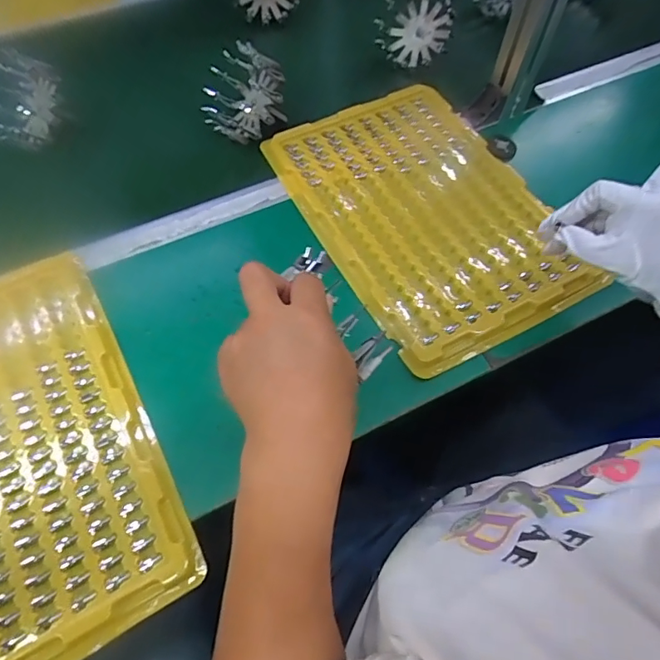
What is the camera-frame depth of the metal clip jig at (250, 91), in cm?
62.8
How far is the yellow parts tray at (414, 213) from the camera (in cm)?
59.3
